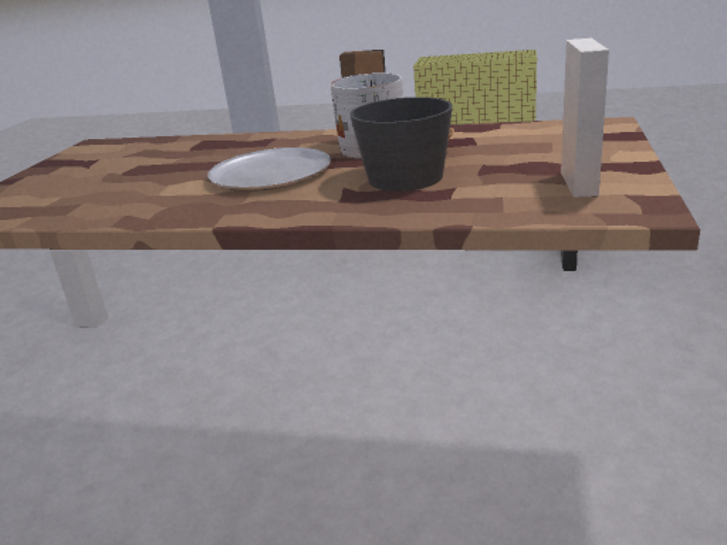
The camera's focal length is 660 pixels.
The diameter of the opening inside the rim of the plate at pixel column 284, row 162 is 20.3 centimeters.
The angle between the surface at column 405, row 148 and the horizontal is 80 degrees.
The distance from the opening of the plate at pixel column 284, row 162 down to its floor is 1.2 centimeters.
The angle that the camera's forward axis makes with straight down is 63 degrees.
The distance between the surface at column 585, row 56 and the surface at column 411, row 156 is 26.4 centimeters.
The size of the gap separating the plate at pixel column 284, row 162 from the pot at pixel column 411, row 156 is 7.3 centimeters.
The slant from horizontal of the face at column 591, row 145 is 90 degrees.
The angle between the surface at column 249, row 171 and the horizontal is 0 degrees.
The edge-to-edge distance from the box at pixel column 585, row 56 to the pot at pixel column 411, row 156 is 15.6 centimeters.
